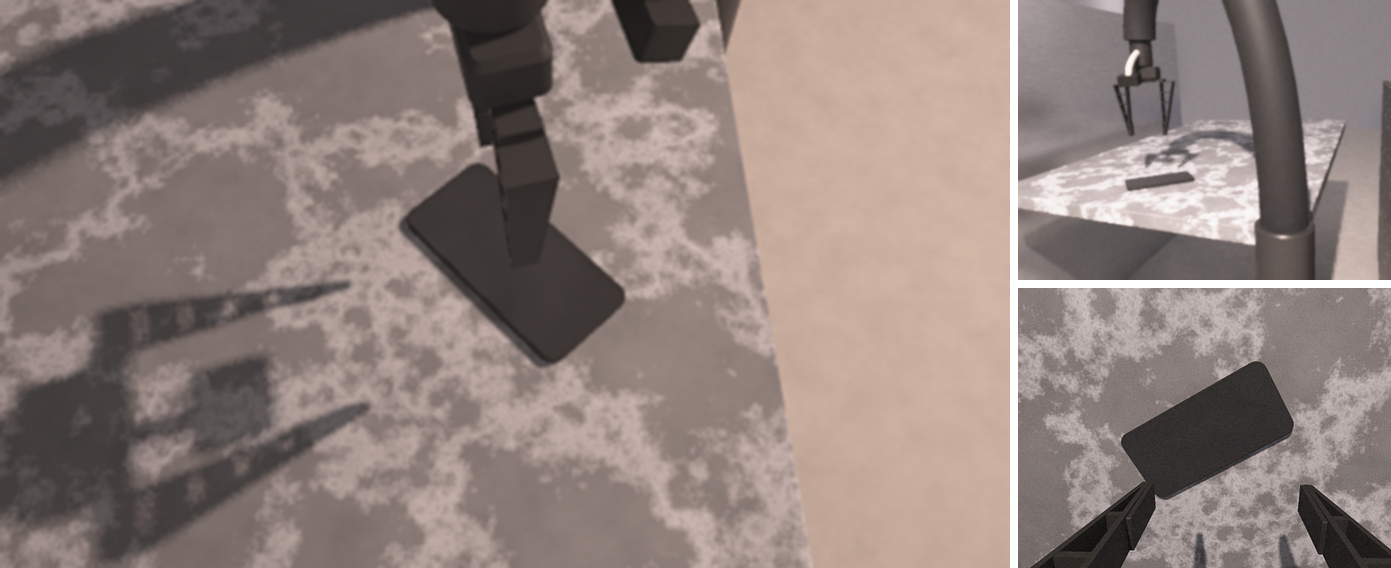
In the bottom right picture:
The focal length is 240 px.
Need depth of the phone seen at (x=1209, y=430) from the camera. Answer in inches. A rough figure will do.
9 inches
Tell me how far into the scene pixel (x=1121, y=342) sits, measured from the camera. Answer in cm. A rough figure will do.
23 centimetres
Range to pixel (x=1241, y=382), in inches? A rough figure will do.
9 inches
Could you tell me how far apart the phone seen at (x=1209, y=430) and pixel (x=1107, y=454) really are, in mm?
110 millimetres
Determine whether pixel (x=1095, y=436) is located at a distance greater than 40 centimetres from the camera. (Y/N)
N
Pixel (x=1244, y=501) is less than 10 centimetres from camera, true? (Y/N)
N
